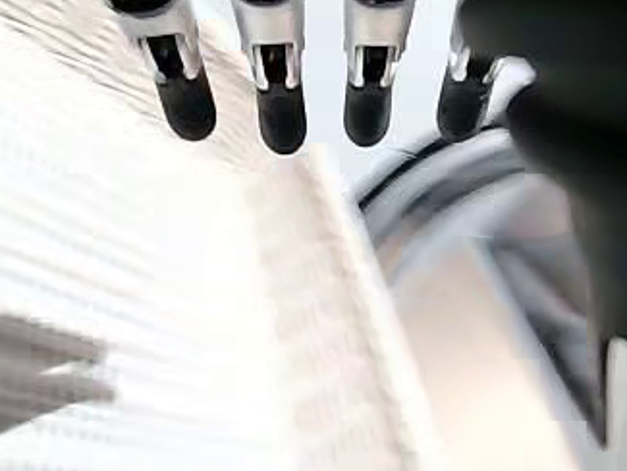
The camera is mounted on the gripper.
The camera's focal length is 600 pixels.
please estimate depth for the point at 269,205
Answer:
33.3 cm
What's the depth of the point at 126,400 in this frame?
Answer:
20.8 cm
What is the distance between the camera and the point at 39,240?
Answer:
21.7 cm
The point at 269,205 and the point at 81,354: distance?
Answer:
15.2 cm
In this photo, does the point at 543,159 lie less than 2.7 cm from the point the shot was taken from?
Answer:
nope
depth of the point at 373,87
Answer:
16.4 cm
